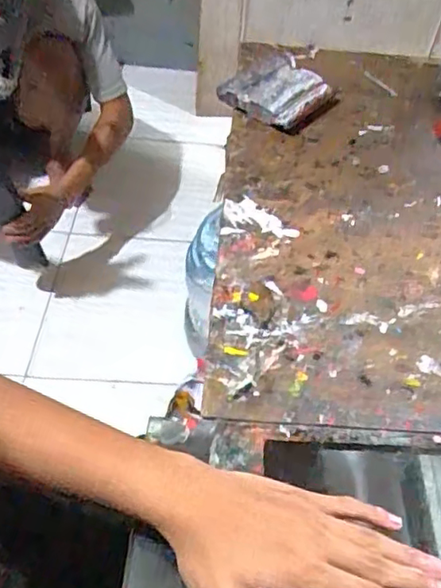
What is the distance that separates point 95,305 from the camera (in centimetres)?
129.3

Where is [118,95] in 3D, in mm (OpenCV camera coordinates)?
(-208, -408, 1191)

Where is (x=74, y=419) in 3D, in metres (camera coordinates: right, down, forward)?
(-0.098, 0.084, 0.407)

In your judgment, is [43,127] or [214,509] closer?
[214,509]

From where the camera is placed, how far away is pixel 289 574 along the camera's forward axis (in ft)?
1.186

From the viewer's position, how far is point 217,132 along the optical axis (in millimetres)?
1589

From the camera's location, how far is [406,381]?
49.4 cm

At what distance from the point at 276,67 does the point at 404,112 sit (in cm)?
17.9

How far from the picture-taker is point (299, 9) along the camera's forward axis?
5.173ft

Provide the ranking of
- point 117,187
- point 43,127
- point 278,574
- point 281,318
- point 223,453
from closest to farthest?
point 278,574
point 223,453
point 281,318
point 43,127
point 117,187

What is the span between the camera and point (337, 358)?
0.504 metres

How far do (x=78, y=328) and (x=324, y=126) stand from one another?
2.499ft

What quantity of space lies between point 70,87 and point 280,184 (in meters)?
0.703

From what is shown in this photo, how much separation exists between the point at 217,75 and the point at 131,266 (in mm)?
611

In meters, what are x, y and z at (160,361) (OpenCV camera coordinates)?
(-0.124, 0.138, 1.240)

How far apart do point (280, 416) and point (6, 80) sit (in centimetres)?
98.1

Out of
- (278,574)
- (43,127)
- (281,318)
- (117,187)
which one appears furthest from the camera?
(117,187)

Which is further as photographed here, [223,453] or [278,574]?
[223,453]

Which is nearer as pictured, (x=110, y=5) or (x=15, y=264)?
(x=15, y=264)

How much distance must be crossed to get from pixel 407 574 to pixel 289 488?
0.091 metres

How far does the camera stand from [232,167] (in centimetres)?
65.4

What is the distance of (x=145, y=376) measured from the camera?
123.0cm

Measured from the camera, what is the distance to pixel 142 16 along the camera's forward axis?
1535 millimetres
